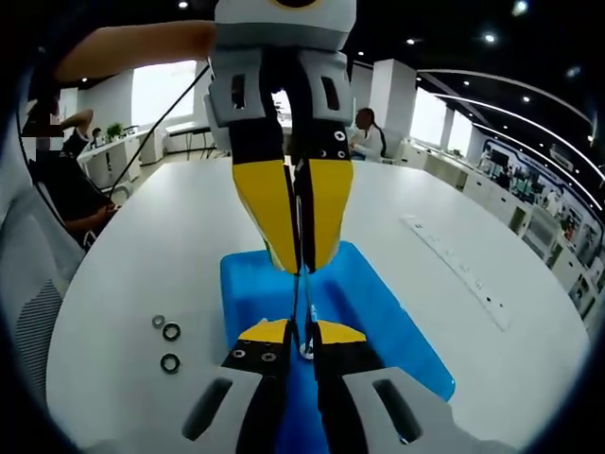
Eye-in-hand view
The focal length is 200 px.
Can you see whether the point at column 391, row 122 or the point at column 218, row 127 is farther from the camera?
The point at column 391, row 122.
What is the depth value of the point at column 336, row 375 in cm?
5.8 cm.
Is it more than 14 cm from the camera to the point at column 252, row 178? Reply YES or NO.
NO.
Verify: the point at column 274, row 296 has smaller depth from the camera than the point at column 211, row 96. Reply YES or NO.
NO.
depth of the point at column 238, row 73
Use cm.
7.6 cm.
